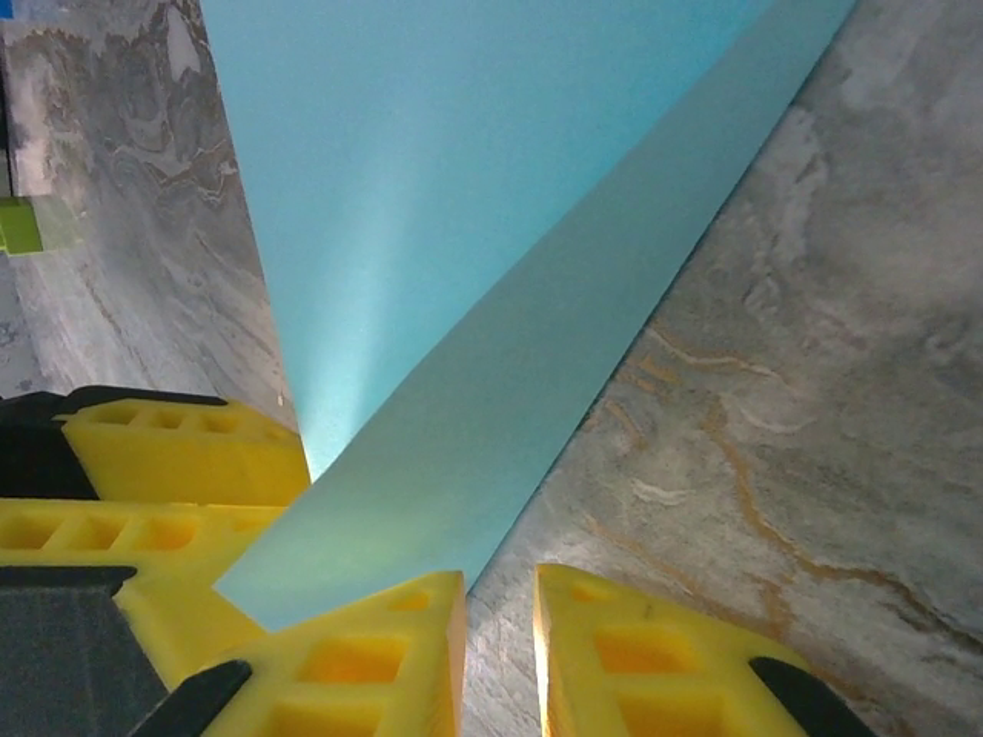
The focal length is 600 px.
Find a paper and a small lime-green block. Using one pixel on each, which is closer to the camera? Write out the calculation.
Paper: pixel (427, 482), depth ≈ 10.3 cm
Small lime-green block: pixel (19, 223), depth ≈ 39.0 cm
Depths: 10.3 < 39.0
Closer to the camera: paper
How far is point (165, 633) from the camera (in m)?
0.098
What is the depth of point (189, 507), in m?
0.121
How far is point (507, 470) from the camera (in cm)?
10.1
